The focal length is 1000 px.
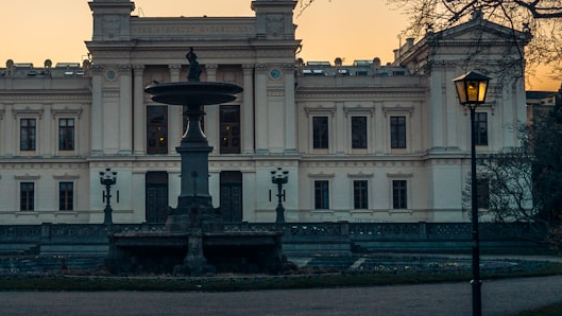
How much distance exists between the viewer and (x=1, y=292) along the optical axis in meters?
20.8

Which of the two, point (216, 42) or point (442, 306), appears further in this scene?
point (216, 42)

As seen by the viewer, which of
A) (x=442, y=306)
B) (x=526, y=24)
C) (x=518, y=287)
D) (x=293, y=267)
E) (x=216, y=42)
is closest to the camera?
(x=526, y=24)

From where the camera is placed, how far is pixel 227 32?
58653mm

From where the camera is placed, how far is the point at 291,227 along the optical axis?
42505mm

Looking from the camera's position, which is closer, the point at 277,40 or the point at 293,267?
the point at 293,267

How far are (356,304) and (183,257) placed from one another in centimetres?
882

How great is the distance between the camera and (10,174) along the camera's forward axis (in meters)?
58.8

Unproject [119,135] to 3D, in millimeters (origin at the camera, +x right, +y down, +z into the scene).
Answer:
(-9425, -1321, 57732)

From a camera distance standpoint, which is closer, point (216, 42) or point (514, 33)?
point (514, 33)

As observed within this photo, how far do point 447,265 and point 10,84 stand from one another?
36641 millimetres

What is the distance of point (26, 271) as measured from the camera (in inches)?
1071

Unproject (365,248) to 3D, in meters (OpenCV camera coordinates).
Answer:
(3.31, 3.55, 39.78)

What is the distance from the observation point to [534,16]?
475 inches

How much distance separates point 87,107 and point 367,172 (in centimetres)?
1728

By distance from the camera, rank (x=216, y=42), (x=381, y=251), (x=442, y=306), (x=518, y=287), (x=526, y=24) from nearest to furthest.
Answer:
(x=526, y=24)
(x=442, y=306)
(x=518, y=287)
(x=381, y=251)
(x=216, y=42)

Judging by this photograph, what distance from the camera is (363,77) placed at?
60.8 meters

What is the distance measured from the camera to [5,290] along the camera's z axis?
21.2m

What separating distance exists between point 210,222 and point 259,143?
103 feet

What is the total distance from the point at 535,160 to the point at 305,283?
2297 centimetres

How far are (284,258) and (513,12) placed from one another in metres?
14.2

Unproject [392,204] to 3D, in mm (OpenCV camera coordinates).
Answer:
(6651, 2748, 60752)

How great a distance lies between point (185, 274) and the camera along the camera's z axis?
2472cm
